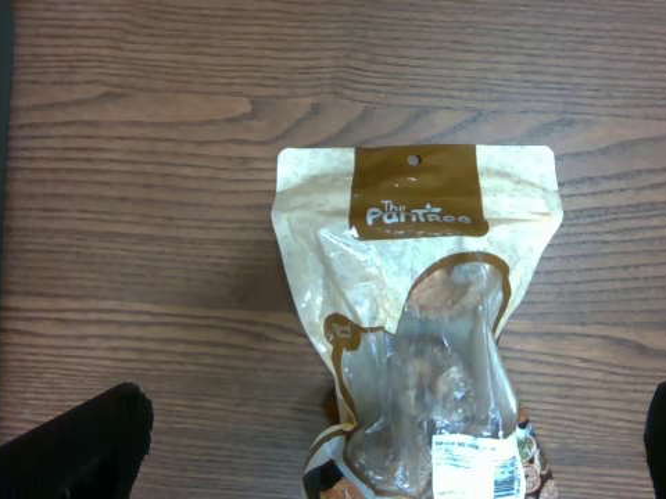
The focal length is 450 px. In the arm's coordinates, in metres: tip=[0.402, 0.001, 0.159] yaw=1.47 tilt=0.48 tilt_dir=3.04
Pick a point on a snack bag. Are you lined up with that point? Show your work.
Snack bag: pixel (416, 226)
Where the gripper would land: (385, 322)
Gap right in the picture ≈ 0.015 m
Gap up in the picture ≈ 0.049 m
Picture right, in the arm's axes = (cos(yaw), sin(yaw)) = (cos(1.47), sin(1.47)) = (0.101, 0.995)
Picture up, in the arm's axes = (-sin(yaw), cos(yaw)) = (-0.995, 0.101)
Move = gap right × picture right + gap up × picture up = 0.015 × (0.101, 0.995) + 0.049 × (-0.995, 0.101) = (-0.047, 0.020) m
New position = tip + move = (0.402, 0.001) + (-0.047, 0.020) = (0.355, 0.021) m
Distance to move = √((-0.047)² + 0.020²) = 0.051 m
Lined up (within 0.02 m)? 0.051 ≥ 0.02, so no
